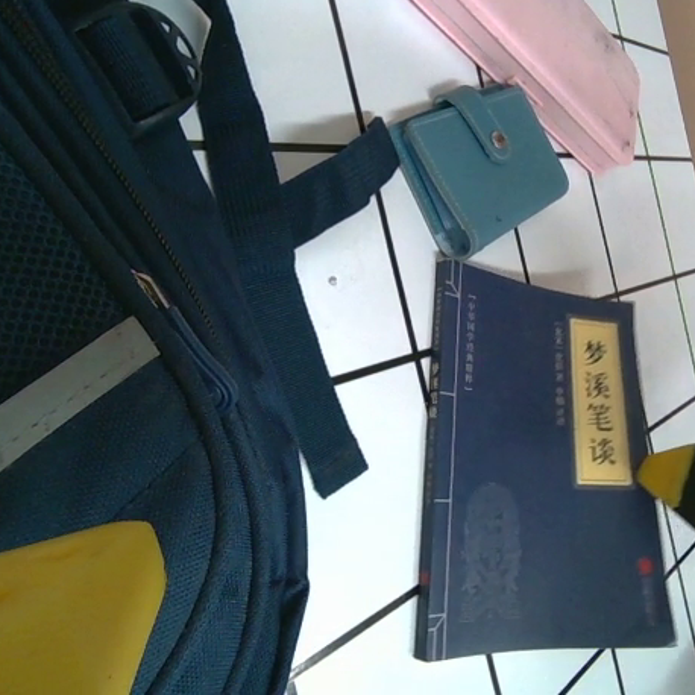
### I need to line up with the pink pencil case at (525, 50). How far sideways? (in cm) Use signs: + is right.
4.9

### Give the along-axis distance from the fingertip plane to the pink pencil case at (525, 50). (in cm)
30.3

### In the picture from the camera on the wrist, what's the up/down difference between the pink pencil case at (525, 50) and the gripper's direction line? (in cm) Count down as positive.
-6.6

